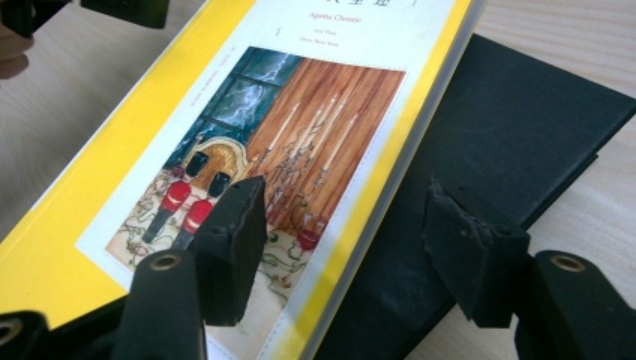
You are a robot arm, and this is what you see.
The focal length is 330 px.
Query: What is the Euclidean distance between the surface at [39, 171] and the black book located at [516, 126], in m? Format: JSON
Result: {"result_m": 0.33}
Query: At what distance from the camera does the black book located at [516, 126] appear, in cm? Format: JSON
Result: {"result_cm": 11}
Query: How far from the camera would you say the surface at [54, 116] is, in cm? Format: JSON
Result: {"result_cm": 28}
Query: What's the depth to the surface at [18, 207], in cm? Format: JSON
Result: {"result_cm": 25}
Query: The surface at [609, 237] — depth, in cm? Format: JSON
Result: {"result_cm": 12}
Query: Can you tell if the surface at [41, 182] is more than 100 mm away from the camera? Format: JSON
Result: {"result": true}
